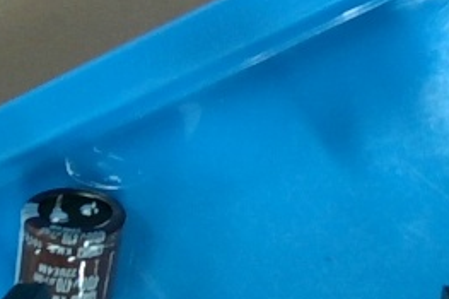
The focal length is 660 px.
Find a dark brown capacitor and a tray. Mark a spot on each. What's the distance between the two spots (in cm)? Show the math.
Dark brown capacitor: pixel (70, 272), depth ≈ 18.9 cm
Tray: pixel (248, 23), depth ≈ 16.3 cm
Offset in the image plane ≈ 8.7 cm
Depth offset = 18.9 - 16.3 = 2.6 cm
Distance = √(offset in the image plane² + depth offset²) = √(8.7² + 2.6²) = 9.1 cm
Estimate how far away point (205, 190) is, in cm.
20.8
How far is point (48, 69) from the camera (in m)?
0.203
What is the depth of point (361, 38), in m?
0.192
